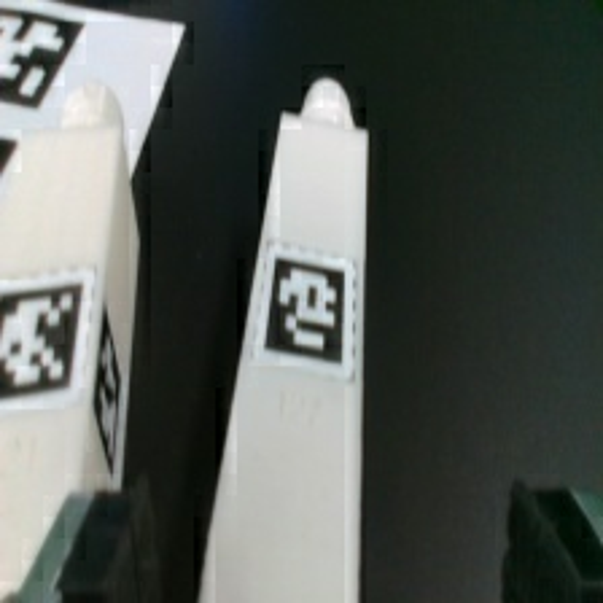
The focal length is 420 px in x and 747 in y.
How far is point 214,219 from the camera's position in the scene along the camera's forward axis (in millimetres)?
169

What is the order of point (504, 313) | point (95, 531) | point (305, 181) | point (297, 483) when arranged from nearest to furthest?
1. point (95, 531)
2. point (297, 483)
3. point (305, 181)
4. point (504, 313)

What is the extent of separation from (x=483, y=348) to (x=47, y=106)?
0.191m

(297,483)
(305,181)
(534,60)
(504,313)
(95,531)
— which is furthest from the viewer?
(534,60)

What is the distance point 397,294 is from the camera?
15.9 cm

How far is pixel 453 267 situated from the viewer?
0.549 feet

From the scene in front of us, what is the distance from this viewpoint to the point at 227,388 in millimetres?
136

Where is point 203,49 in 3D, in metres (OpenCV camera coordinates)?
(-0.053, -0.072, 0.221)

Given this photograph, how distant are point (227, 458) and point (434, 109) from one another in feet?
0.536

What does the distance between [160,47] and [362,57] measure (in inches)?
4.15

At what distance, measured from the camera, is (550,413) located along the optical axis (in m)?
0.142

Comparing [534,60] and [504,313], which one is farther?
[534,60]

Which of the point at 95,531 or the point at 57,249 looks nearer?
the point at 95,531

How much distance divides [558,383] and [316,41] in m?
0.152

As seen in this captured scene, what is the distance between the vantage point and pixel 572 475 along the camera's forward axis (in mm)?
133

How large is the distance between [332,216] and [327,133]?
0.94 inches

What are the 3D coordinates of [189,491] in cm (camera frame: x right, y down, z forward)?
(-3.3, 3.1, 12.1)

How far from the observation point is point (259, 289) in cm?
11.5

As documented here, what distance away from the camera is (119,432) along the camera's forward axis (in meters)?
0.121

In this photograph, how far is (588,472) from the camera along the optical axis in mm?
134

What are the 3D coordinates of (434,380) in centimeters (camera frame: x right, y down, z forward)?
(4.4, 1.6, 14.4)

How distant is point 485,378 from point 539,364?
0.84 inches

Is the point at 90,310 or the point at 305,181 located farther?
the point at 305,181
